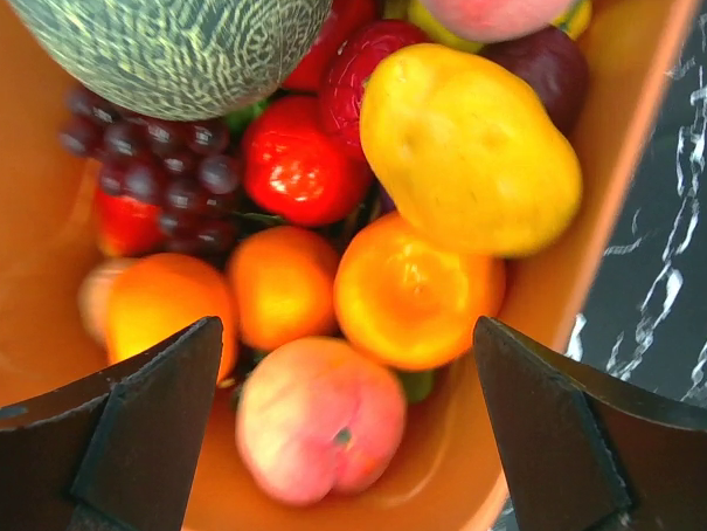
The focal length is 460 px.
Is pixel (94, 433) more remote from the camera than the orange near (417, 290)?
no
quick q: pixel (555, 247) farther from cam than pixel (528, 385)?
yes
Depth to pixel (15, 213), please. Reply in plain English.
It's 0.228 m away.
I want to know how far pixel (265, 280) is from the camera. Reply in plain English.
0.238 m from the camera.
which one closer to camera, pixel (82, 415) or pixel (333, 233)? Reply in plain English.
Going with pixel (82, 415).
